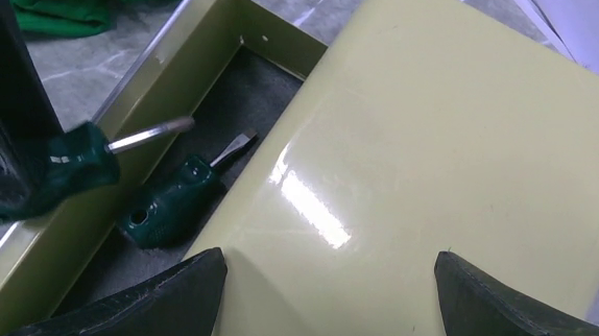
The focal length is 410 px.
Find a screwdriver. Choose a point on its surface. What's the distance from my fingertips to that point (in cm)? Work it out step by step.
Where the fingertips would meet: at (327, 260), depth ≈ 14.9 cm
Screwdriver: at (75, 162), depth ≈ 16.8 cm
Ahead = object depth - fingertip depth = 16.8 - 14.9 = 1.9 cm
Right of the fingertips ≈ -10.5 cm
Down from the fingertips ≈ -3.8 cm
Straight-line distance = √(ahead² + right² + down²) = √(1.9² + (-10.5)² + (-3.8)²) = 11.3 cm
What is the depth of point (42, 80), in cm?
32.9
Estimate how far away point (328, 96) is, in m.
0.17
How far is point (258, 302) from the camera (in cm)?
15.0
